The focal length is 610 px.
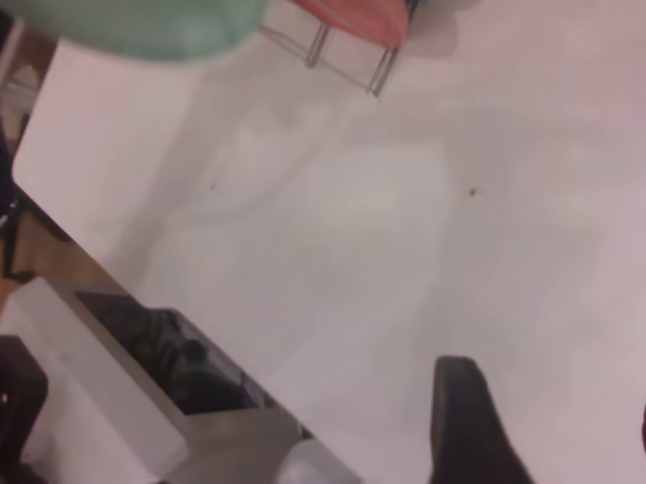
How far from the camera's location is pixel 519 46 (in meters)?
0.45

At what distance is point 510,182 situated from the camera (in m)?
0.44

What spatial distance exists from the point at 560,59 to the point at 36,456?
132.7 cm

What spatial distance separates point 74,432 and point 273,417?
44.9cm

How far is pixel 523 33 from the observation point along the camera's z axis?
0.45m

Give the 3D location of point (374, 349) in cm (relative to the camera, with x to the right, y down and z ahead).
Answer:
(4.6, 8.2, 49.3)

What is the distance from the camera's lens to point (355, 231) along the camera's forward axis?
52.0 cm

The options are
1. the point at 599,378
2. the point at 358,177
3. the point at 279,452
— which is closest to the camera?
the point at 599,378

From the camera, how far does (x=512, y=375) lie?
0.42 meters

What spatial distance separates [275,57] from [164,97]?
172 mm

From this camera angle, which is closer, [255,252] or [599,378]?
[599,378]

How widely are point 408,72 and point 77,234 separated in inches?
19.19

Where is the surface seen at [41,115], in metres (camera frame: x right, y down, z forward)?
(-0.396, -0.190, 0.890)

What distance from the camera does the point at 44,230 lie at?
86.29 inches

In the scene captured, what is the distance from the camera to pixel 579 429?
1.294ft

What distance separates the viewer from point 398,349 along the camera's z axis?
1.577 ft

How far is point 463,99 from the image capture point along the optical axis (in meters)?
0.47

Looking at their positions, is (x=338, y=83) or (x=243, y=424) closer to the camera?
(x=338, y=83)

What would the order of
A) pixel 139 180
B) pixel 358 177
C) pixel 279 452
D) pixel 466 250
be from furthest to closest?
pixel 279 452 → pixel 139 180 → pixel 358 177 → pixel 466 250

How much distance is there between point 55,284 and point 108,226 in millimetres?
852

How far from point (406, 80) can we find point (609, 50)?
0.15 m

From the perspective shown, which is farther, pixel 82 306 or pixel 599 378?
pixel 82 306

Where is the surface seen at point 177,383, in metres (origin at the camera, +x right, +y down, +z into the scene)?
(-0.376, 0.367, 1.653)
